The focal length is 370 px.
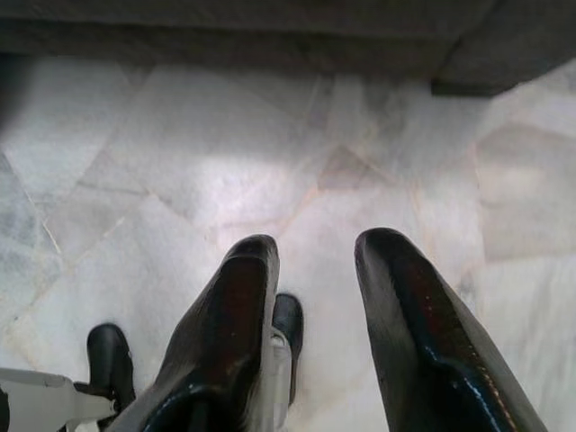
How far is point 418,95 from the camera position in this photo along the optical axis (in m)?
0.707

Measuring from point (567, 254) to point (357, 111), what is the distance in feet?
1.514

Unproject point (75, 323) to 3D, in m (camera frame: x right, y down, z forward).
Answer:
(-0.390, 0.210, 0.672)

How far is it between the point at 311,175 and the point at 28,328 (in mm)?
598

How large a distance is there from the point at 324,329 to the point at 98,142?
572 millimetres

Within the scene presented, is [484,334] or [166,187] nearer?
[484,334]

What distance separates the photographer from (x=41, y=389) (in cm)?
41.6

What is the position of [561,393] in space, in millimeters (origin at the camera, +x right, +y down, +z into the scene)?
(471, 317, 626)

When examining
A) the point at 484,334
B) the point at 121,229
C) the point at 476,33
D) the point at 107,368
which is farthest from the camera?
the point at 121,229

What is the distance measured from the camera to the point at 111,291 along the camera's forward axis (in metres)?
0.678

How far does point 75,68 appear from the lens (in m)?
0.793

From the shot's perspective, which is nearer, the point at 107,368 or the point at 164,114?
the point at 107,368

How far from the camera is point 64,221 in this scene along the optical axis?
2.316 ft

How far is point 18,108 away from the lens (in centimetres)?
77.5

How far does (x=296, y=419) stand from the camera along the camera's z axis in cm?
63.2

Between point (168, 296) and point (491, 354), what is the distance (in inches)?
26.54

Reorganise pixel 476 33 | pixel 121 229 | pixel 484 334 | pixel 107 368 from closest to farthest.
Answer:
pixel 484 334 < pixel 476 33 < pixel 107 368 < pixel 121 229

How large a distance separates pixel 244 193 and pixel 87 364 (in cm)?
42.1

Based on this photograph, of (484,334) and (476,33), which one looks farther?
(476,33)

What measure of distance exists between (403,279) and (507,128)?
2.477 ft

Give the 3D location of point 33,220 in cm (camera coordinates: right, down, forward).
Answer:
(-49.2, 2.2, 71.0)

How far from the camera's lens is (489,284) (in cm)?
65.5

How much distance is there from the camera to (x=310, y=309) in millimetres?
657
